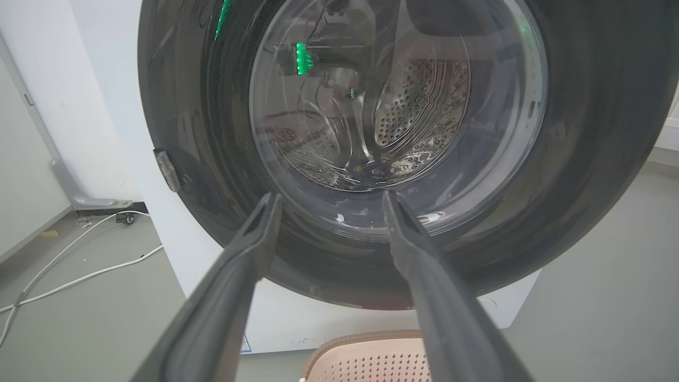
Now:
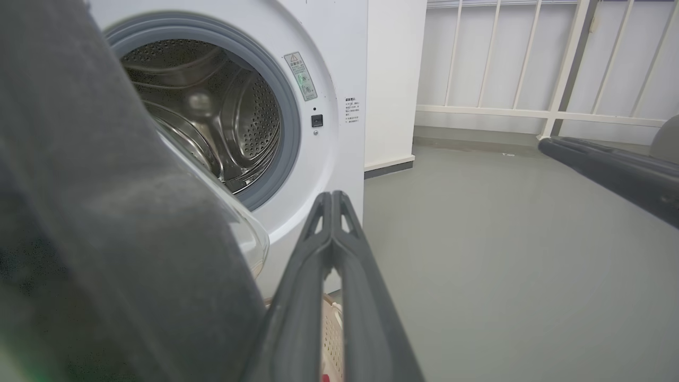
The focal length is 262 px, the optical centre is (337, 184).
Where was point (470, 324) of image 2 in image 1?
out of view
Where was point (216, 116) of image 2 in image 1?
[356, 98]
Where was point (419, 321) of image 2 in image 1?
out of view
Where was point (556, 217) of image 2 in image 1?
out of view
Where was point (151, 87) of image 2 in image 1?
hidden
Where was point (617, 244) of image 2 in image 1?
out of view
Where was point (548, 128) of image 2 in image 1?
out of view
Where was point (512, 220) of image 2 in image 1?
out of view
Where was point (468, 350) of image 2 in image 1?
out of view
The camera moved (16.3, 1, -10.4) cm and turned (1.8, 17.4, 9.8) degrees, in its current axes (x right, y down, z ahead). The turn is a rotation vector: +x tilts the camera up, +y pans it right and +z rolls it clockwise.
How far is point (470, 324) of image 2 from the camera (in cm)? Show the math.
In image 1: out of view, so can't triangulate
Estimated depth ~ 62.9 cm
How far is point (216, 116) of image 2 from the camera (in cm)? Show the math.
In image 1: (356, 98)
Lens distortion: small
Corrected for the turn = (356, 98) rotated by (-1.8, -17.4, -9.8) degrees = (261, 109)
Shift in x = 261 - 216 = 45 px
Pixels from centre = 261 - 337 = -76 px
Depth = (focal length * move right - pixels from centre * move ahead) / shift = (262 * 16.3 - (-76) * (-10.4)) / 45 = (4270.6 - 790.4) / 45 = 3480.2 / 45 = 77.3 cm
